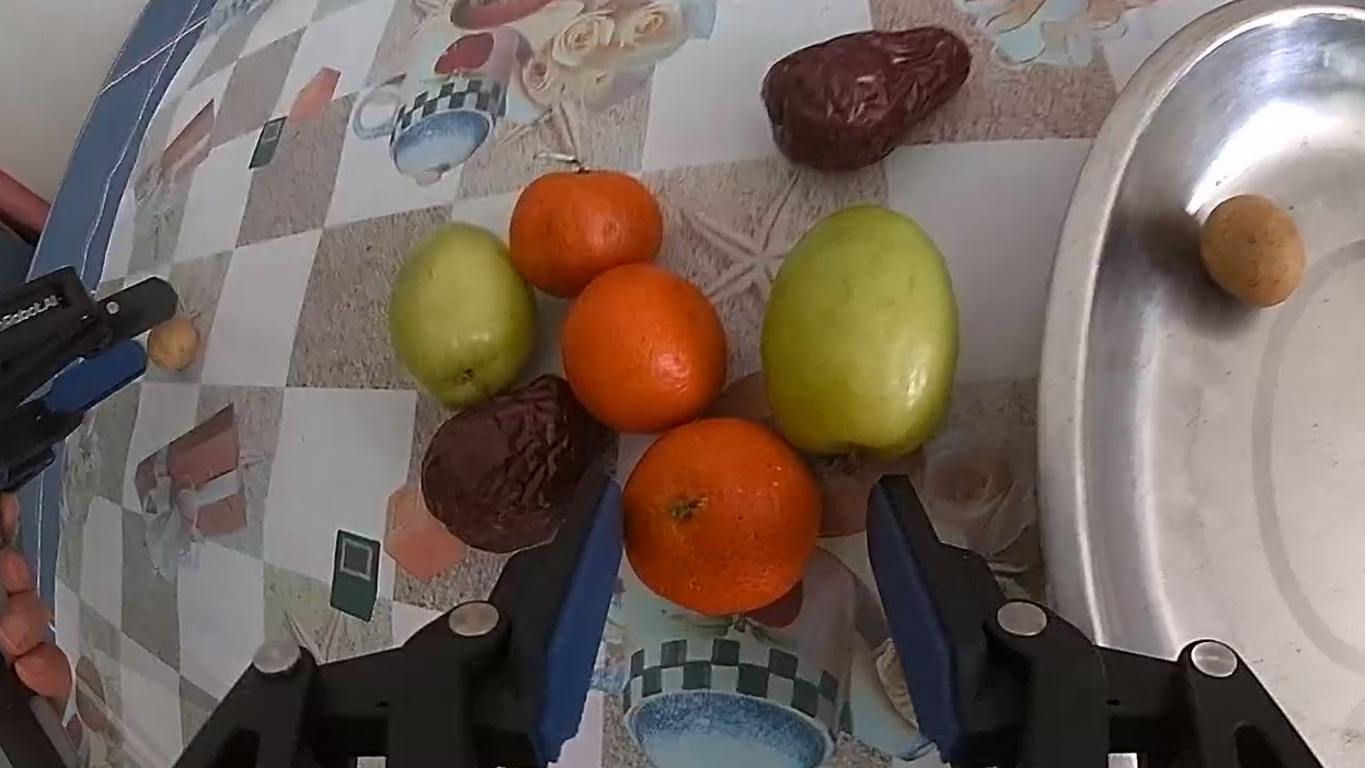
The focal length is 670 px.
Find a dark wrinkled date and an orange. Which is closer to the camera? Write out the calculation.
Dark wrinkled date: at (848, 99), depth ≈ 14.3 cm
Orange: at (720, 504), depth ≈ 11.6 cm
Compare the depths: 11.6 < 14.3
Closer to the camera: orange
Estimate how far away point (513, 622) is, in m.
0.078
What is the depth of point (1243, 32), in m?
0.117
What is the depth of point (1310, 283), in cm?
12.5
